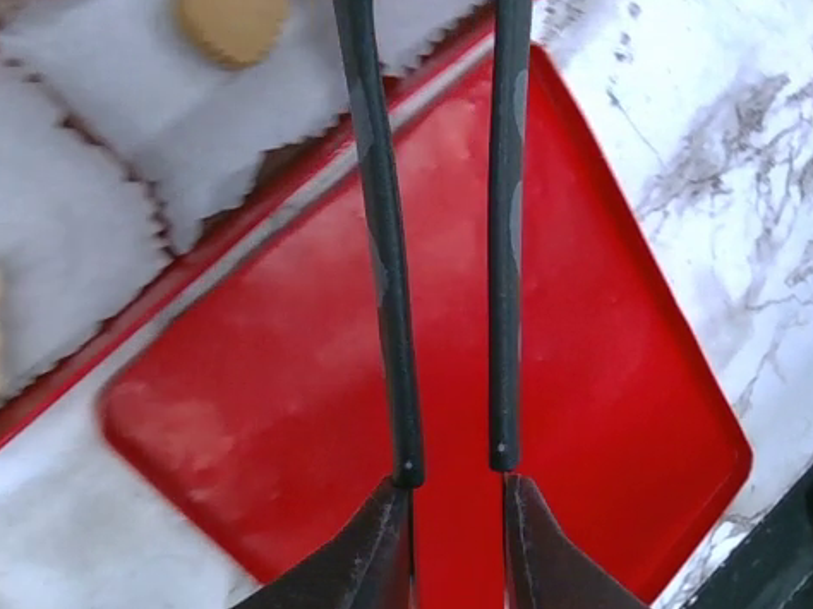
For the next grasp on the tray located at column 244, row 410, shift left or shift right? Left, judging by the image.
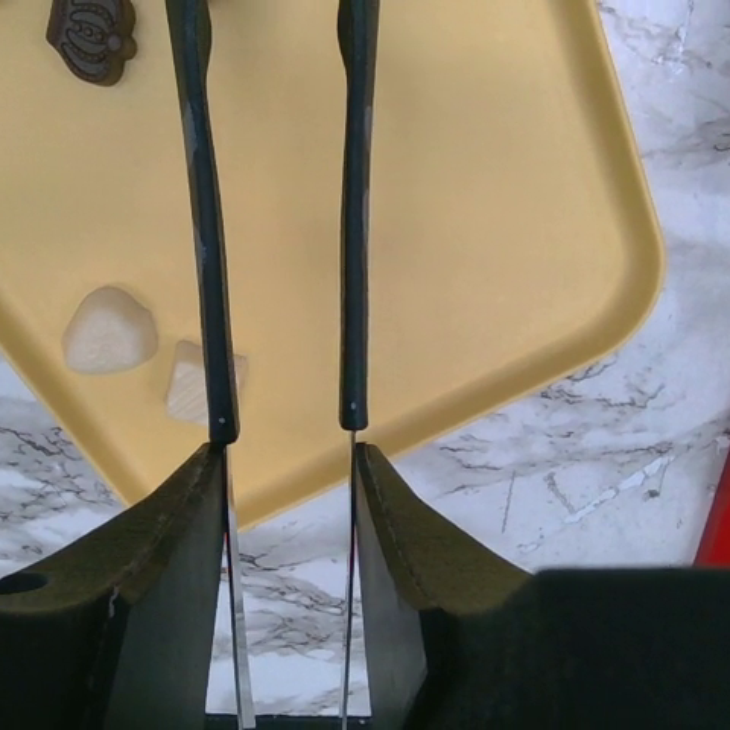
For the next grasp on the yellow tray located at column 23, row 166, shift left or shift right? Left, judging by the image.
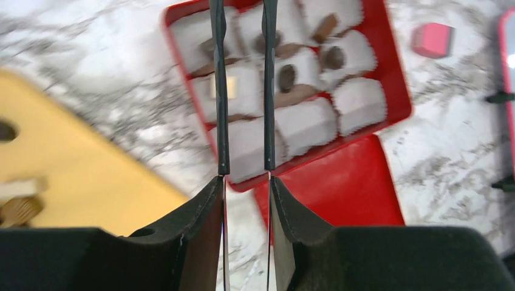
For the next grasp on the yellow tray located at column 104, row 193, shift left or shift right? Left, judging by the image.
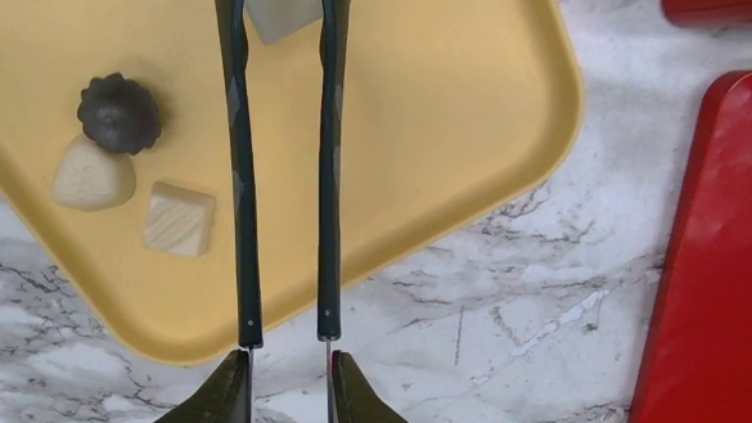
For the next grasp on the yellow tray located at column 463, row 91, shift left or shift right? Right, judging by the image.
